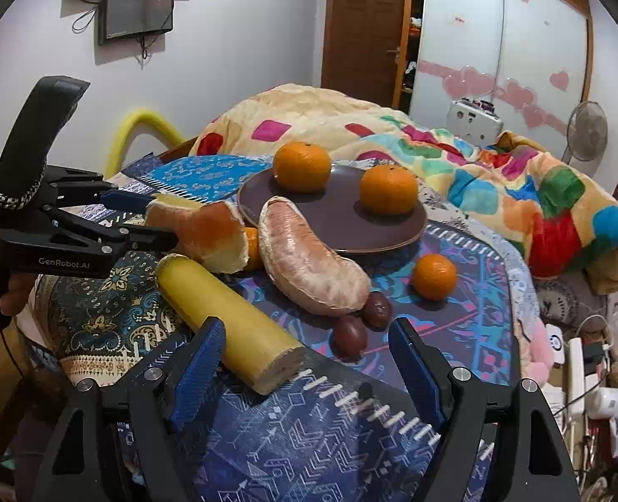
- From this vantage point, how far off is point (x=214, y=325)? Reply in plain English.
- Point (x=214, y=325) sits 9.9 centimeters from the camera.
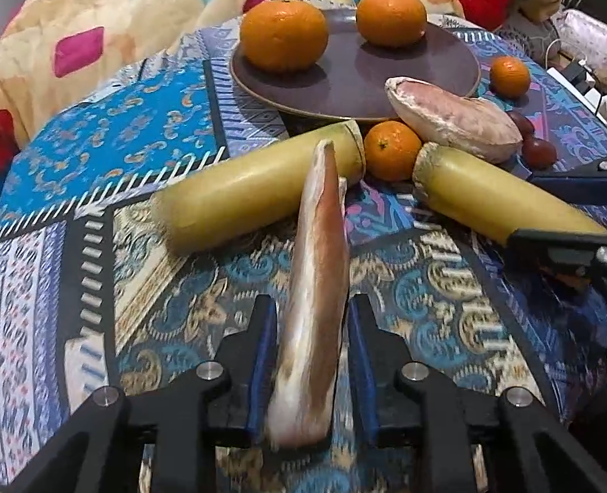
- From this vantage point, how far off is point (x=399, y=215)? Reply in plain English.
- Point (x=399, y=215) sits 17.5 centimeters from the camera.
